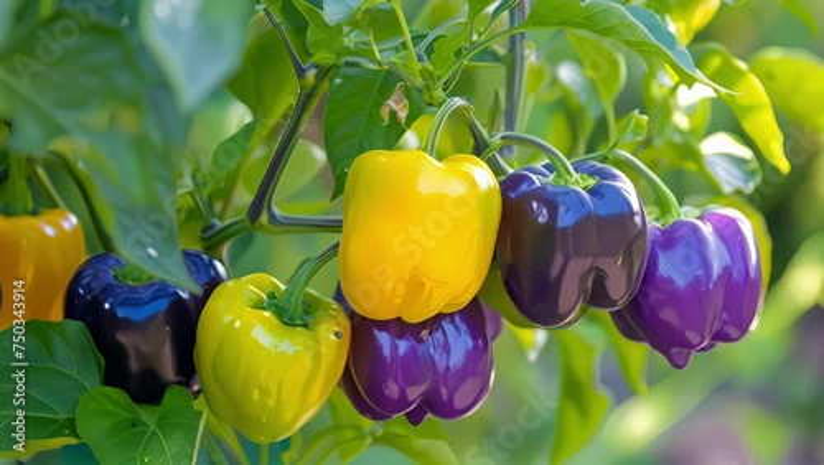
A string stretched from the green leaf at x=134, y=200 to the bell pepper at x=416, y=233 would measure 213 millimetres.
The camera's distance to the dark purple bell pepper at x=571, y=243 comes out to 927 millimetres.
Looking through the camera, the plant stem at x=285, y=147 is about 952 millimetres away.
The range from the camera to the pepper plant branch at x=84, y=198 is 997 millimetres.
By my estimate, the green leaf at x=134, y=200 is 732 millimetres from the camera.
